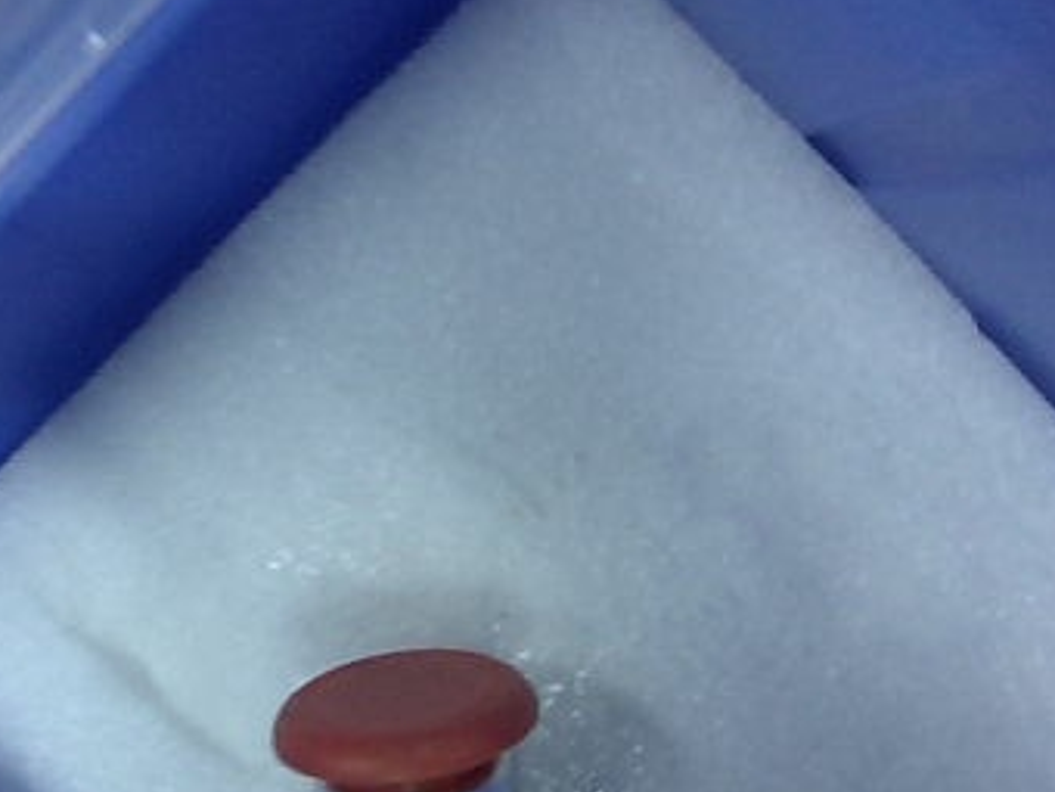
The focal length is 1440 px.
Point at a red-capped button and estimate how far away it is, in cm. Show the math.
Location: (404, 731)
Edge pixels: (274, 729), (532, 729)
Size in pixels = 532 − 274 = 258 px
Physical size ≈ 3.4 cm
Distance = focal length × physical size ÷ size in pixels = 1440 × 3.4 ÷ 258 = 19.0 cm
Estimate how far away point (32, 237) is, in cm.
17.8
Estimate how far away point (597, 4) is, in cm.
19.0
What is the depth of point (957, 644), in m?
0.20
